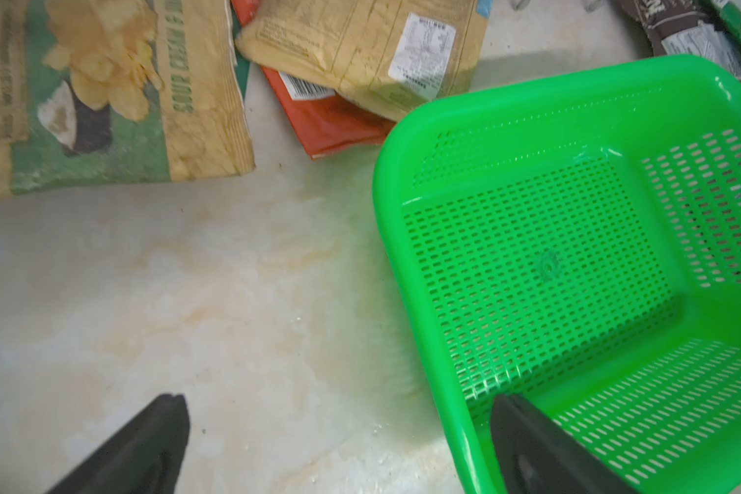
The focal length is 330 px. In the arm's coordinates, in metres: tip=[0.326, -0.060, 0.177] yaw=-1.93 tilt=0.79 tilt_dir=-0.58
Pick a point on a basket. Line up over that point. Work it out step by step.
Basket: at (581, 202)
Going straight down, the gripper lands at: (283, 351)
Offset right in the picture ≈ 0.300 m
Offset up in the picture ≈ 0.128 m
Picture right, in the arm's axes = (cos(yaw), sin(yaw)) = (cos(-1.93), sin(-1.93)) = (-0.352, -0.936)
Picture up, in the arm's axes = (-sin(yaw), cos(yaw)) = (0.936, -0.352)
Move = offset right × picture right + offset up × picture up = 0.300 × (-0.352, -0.936) + 0.128 × (0.936, -0.352) = (0.014, -0.326) m
Target = tip + move = (0.326, -0.060) + (0.014, -0.326) = (0.340, -0.386) m
Distance to move = √(0.014² + (-0.326)²) = 0.326 m
Already lined up (within 0.02 m)? 0.326 ≥ 0.02, so no
